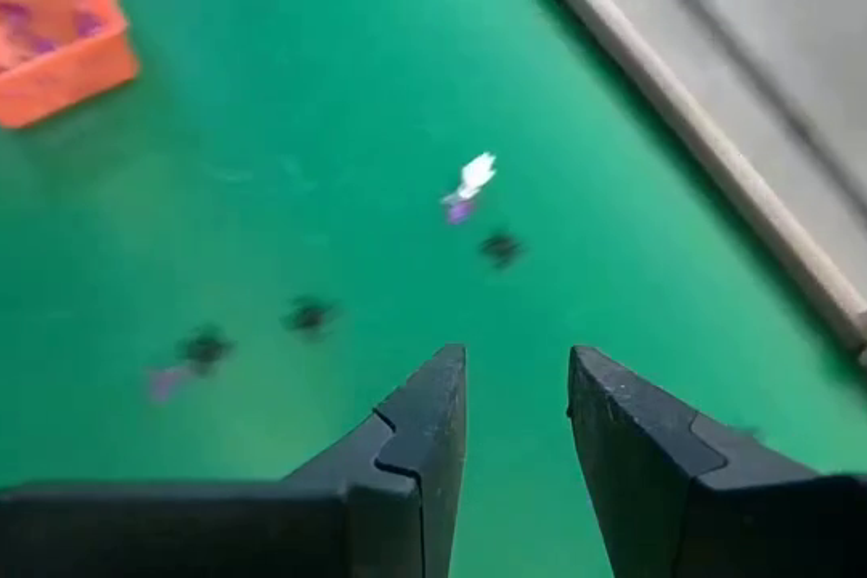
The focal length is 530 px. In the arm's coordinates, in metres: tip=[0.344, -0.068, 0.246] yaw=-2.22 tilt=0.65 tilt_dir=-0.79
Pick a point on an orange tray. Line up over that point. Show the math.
Orange tray: at (21, 95)
Going straight down, the gripper lands at: (455, 419)
Offset right in the image ≈ -0.277 m
Offset up in the image ≈ 0.191 m
Image right, in the arm's axes = (cos(yaw), sin(yaw)) = (cos(-2.22), sin(-2.22)) = (-0.605, -0.797)
Image up, in the arm's axes = (-sin(yaw), cos(yaw)) = (0.797, -0.605)
Move = offset right * image right + offset up * image up = -0.277 * (-0.605, -0.797) + 0.191 * (0.797, -0.605) = (0.320, 0.105) m
Target = tip + move = (0.344, -0.068) + (0.320, 0.105) = (0.664, 0.037) m
Distance to move = sqrt(0.320^2 + 0.105^2) = 0.337 m
Lined up already (within 0.02 m)? 0.337 >= 0.02, so no
